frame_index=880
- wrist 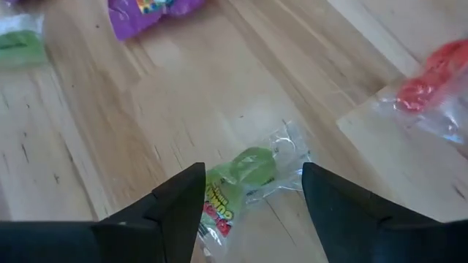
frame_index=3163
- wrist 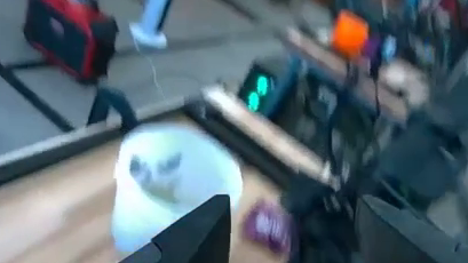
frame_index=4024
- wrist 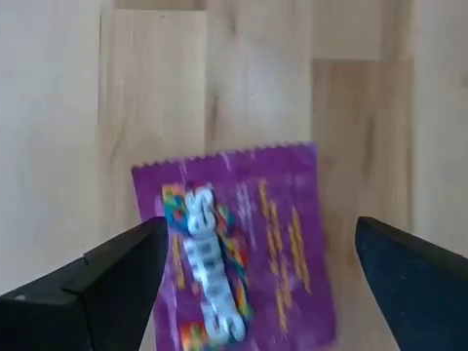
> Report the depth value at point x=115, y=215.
Around 12.7 centimetres
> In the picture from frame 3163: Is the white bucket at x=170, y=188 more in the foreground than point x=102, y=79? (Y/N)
Y
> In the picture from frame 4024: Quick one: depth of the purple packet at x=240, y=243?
Around 12.1 centimetres
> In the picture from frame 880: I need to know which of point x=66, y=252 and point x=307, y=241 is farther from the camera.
Point x=307, y=241
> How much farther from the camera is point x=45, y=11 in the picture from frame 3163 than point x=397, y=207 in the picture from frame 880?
202.6 centimetres
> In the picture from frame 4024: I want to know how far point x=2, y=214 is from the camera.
Around 12.6 centimetres
